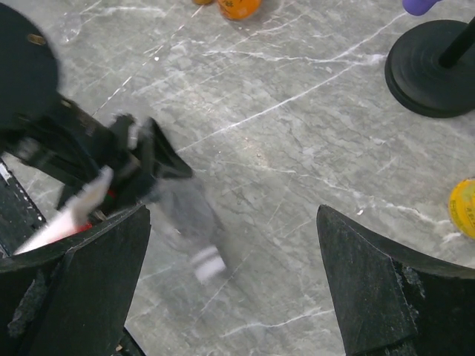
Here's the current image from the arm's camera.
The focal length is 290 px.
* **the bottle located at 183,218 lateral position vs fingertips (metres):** 0.066 to the left
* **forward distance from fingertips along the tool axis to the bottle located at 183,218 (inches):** 4.0
